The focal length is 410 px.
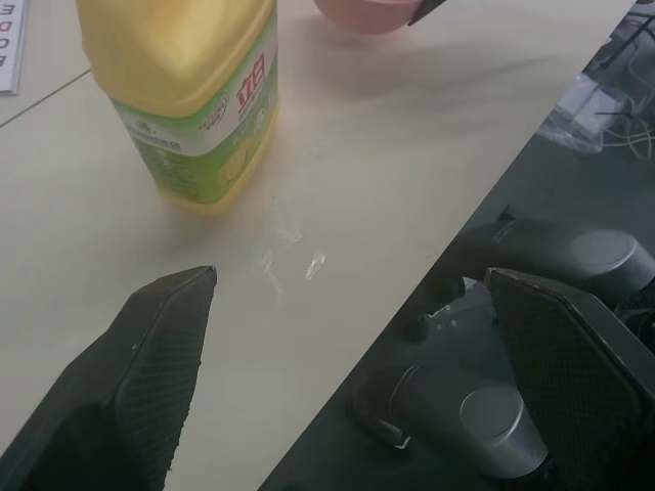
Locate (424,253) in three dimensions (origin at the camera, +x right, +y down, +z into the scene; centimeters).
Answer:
(7.5, 0.4, 30.9)

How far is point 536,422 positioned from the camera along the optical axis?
82 millimetres

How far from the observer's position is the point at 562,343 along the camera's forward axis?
7.2 cm

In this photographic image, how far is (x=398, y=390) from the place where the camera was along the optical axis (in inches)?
20.96

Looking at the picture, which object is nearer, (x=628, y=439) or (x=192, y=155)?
(x=628, y=439)

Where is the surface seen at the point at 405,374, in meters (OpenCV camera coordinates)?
(0.108, 0.173, 0.547)

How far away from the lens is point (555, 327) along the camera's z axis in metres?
0.074

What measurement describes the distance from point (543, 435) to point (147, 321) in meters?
0.078

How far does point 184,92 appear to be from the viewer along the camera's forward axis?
0.173 meters

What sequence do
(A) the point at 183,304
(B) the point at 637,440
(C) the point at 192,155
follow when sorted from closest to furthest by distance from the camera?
(B) the point at 637,440
(A) the point at 183,304
(C) the point at 192,155

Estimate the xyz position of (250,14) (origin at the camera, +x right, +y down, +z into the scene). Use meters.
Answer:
(-0.037, -0.113, 0.194)

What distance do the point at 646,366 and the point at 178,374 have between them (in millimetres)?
78

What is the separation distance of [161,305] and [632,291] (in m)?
0.485

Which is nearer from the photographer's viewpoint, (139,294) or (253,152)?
(139,294)

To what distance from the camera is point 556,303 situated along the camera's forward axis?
2.95 inches

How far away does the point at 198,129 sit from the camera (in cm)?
19.4

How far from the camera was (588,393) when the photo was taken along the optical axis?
0.214ft

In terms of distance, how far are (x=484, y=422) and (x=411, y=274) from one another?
19.5 cm

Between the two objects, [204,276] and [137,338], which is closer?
[137,338]

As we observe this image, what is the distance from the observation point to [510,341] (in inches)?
3.66

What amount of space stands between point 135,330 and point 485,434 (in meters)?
0.401

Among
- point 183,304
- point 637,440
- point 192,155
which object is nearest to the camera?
point 637,440

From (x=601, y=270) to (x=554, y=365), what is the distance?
438mm
